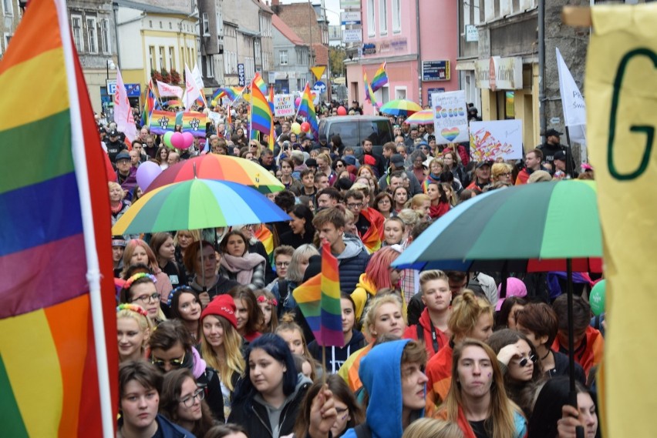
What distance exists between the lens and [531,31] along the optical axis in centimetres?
2395

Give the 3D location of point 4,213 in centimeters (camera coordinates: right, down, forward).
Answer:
(-109, -2, 371)

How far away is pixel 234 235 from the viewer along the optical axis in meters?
9.69

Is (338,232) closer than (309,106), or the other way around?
(338,232)

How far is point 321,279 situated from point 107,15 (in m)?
63.9

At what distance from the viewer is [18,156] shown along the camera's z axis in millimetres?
3711

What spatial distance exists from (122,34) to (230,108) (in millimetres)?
34343

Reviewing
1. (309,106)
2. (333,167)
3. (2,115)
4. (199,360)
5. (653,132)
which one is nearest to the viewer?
(653,132)

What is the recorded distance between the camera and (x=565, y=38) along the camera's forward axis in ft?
67.8

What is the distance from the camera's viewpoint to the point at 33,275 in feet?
12.0

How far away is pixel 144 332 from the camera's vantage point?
6.56 meters

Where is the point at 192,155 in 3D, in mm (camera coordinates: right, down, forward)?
(-2557, -1202, 20797)

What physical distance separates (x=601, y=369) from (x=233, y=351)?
14.9 ft

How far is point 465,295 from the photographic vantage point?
21.4 ft

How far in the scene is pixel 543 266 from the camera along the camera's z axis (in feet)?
20.6

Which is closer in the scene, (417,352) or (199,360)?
(417,352)

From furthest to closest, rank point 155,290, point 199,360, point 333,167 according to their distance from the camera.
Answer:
point 333,167 → point 155,290 → point 199,360

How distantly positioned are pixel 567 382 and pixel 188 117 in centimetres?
1877

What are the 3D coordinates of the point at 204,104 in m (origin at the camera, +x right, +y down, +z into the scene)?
(-3.07, -2.85, 27.42)

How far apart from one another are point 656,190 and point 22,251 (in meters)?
2.15

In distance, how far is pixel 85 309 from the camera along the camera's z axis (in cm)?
365

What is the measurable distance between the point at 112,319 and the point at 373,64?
4548 centimetres

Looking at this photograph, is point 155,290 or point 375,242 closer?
point 155,290
